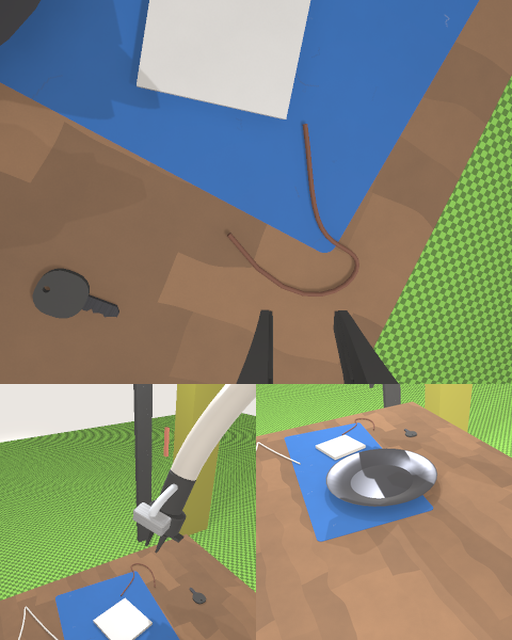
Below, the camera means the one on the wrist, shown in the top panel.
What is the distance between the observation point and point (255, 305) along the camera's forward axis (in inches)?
9.87

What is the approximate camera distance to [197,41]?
20.8 centimetres

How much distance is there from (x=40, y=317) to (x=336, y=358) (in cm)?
19.5

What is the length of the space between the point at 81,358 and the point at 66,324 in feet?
0.079

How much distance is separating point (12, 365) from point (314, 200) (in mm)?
205

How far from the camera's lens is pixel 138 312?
0.235 m

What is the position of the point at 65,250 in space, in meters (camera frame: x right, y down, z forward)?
(-0.109, 0.034, 0.220)

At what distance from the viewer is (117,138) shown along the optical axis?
0.215 m

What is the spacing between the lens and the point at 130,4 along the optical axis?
0.204 m

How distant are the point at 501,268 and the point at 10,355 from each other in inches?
57.29

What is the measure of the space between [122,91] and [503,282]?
1471mm

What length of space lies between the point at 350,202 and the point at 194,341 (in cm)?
13.6

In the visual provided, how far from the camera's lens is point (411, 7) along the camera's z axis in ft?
0.777

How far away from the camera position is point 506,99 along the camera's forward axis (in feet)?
3.850

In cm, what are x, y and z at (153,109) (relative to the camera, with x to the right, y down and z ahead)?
(-5.8, -4.7, 21.6)

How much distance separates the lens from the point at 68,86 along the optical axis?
0.205m

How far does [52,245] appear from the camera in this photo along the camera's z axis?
218mm

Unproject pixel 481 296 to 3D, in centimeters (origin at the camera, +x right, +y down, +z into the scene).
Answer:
(77.2, 35.6, 128.5)
